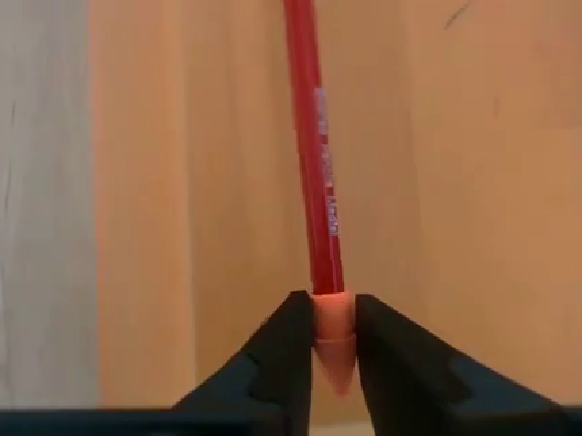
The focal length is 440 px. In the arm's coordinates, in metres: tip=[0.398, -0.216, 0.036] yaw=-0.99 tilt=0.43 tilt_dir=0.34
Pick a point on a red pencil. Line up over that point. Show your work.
Red pencil: at (314, 149)
Going straight down, the gripper lands at: (332, 315)
Gap right in the image ≈ -0.005 m
Gap up in the image ≈ 0.042 m
Image right, in the arm's axes = (cos(yaw), sin(yaw)) = (cos(-0.99), sin(-0.99)) = (0.549, -0.836)
Image up, in the arm's axes = (-sin(yaw), cos(yaw)) = (0.836, 0.549)
Move = gap right × image right + gap up × image up = -0.005 × (0.549, -0.836) + 0.042 × (0.836, 0.549) = (0.032, 0.027) m
Goal = tip + move = (0.398, -0.216) + (0.032, 0.027) = (0.430, -0.189) m
Length of the move = √(0.032² + 0.027²) = 0.042 m
Lined up to begin with (within 0.02 m)? 0.042 ≥ 0.02, so no
